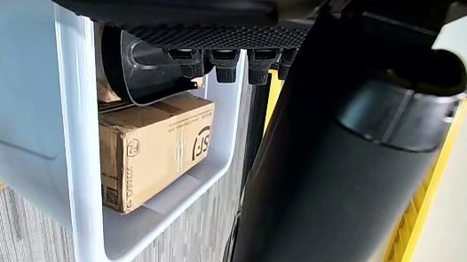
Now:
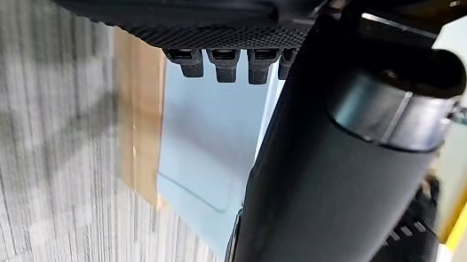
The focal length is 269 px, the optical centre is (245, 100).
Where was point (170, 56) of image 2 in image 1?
on the gripper
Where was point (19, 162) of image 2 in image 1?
out of view
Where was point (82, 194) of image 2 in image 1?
out of view
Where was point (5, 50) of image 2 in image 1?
out of view
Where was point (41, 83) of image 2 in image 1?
out of view
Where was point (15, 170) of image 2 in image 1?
out of view
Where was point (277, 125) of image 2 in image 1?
on the gripper
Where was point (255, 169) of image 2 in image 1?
on the gripper
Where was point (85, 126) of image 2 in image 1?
out of view
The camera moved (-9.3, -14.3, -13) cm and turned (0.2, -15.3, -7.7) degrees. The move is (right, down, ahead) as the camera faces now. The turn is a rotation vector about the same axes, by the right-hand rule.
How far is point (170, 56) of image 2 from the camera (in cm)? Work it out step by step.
Match in image 1: it moves with the camera, so can't triangulate
Depth: about 12.6 cm
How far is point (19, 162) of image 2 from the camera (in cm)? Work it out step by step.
Match in image 1: out of view, so can't triangulate
Depth: about 57.0 cm
